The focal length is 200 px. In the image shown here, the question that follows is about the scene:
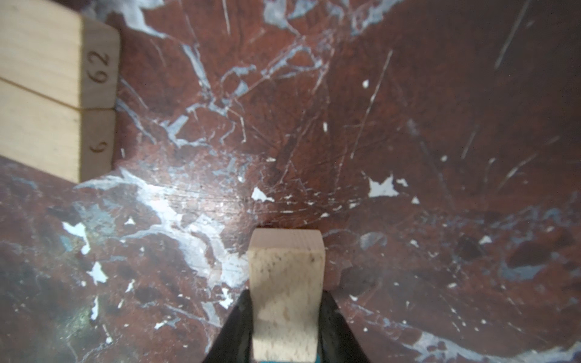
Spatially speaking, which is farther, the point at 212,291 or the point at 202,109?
the point at 212,291

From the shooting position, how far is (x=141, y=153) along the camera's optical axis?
0.269ft

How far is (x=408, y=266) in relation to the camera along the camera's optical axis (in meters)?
0.094

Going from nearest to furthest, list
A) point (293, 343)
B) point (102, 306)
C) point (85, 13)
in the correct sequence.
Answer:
point (85, 13), point (293, 343), point (102, 306)

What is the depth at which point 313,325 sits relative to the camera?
8.8 cm

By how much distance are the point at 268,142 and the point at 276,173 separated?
12 mm

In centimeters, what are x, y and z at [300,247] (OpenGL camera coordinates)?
(0.7, -2.3, -7.8)

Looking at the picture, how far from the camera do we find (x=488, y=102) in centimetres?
7.0

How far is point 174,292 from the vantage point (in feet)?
0.347

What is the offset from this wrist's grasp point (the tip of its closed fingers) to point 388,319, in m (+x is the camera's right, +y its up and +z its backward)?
(0.055, -0.015, -0.011)

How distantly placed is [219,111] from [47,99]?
0.050 meters

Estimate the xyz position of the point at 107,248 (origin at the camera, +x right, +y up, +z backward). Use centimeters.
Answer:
(-8.4, -2.9, -9.8)

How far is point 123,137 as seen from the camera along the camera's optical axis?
3.16 inches

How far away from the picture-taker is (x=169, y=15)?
66mm

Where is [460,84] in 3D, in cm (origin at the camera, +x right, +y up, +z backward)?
(6.0, 3.1, -6.9)

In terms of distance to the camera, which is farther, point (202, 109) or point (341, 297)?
point (341, 297)

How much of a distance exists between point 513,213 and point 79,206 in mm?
186

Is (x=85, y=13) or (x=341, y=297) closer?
(x=85, y=13)

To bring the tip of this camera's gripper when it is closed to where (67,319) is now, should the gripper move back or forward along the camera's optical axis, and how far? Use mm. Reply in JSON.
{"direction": "forward", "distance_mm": 22}

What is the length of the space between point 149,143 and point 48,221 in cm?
6.6

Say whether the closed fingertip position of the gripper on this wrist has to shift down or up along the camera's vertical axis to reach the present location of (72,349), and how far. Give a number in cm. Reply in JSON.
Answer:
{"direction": "down", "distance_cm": 4.5}

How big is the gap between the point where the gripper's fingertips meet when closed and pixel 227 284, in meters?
0.028

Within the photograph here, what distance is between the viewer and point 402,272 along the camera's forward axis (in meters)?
0.095

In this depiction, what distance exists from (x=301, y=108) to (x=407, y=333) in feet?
0.395

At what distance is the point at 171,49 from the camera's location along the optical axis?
70 mm

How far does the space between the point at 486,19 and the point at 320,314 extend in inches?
4.37

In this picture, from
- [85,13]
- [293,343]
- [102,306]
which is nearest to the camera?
[85,13]
